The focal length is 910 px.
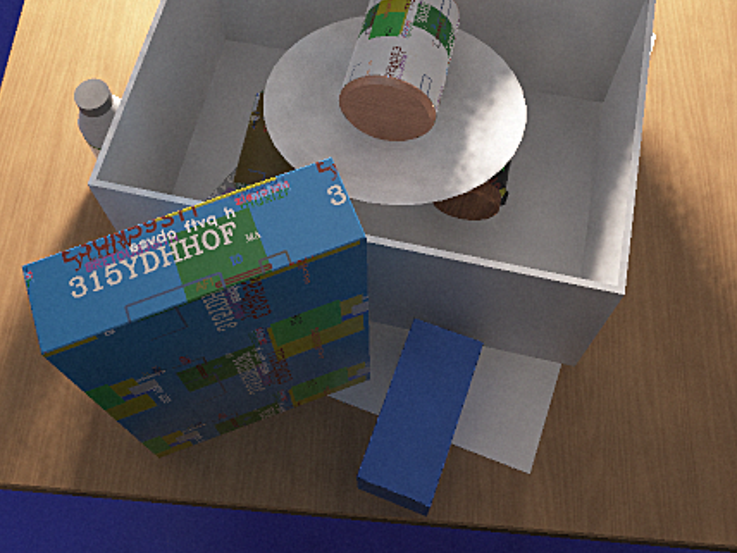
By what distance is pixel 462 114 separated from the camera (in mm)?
729

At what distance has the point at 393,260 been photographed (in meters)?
0.653

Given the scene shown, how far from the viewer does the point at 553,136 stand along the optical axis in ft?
2.786

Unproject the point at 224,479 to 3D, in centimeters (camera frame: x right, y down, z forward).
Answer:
(-11.5, 16.2, 74.4)

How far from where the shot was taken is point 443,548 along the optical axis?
1491 millimetres

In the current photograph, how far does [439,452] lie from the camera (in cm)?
69.6

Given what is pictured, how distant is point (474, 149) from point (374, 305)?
15.1 centimetres

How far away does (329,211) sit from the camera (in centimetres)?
50.4

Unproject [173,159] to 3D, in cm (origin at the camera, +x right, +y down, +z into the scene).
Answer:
(-17.7, -10.6, 81.3)

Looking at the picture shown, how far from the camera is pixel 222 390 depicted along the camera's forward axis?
0.648 metres

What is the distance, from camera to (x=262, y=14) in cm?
84.1

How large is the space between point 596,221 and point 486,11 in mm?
199

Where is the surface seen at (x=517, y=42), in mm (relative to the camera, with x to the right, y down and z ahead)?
(131, -206, 802)

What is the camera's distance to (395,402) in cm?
70.9
